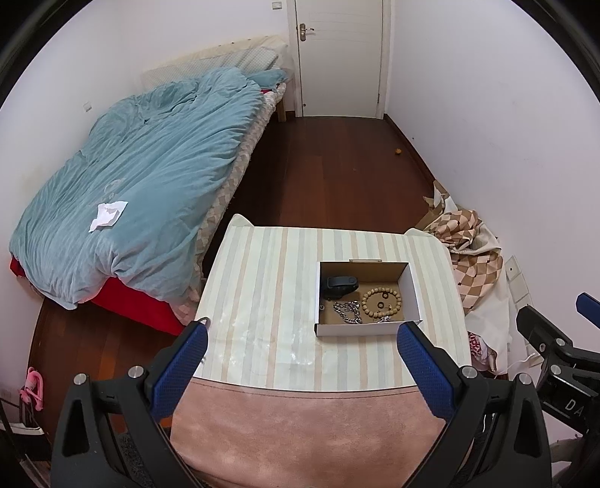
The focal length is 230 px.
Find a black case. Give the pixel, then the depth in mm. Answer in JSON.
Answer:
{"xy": [339, 287], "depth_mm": 410}

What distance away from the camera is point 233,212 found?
1284 mm

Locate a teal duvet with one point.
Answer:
[141,180]

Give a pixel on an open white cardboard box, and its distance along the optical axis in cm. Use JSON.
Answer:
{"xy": [365, 331], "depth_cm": 37.1}

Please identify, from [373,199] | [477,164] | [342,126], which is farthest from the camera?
[342,126]

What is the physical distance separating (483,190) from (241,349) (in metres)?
1.16

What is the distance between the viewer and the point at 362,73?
175.6 centimetres

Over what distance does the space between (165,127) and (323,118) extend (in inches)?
66.37

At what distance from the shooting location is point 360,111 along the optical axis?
2115 mm

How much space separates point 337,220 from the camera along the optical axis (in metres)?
1.21

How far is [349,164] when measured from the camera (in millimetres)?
1553

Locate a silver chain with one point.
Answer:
[348,312]

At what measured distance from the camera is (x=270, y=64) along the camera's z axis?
158.4 cm

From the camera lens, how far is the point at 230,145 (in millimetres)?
730

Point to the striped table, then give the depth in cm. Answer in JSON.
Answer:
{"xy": [269, 301], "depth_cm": 44.9}

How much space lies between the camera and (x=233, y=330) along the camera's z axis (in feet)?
1.35

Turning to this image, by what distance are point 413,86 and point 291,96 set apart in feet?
3.98

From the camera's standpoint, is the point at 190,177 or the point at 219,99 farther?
the point at 219,99

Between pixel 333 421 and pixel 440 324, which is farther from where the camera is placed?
pixel 440 324

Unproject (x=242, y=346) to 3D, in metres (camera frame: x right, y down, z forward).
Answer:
(-0.107, 0.189, 0.393)

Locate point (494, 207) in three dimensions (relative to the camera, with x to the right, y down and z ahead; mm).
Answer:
(857, -175, 743)

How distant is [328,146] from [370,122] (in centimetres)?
77.7
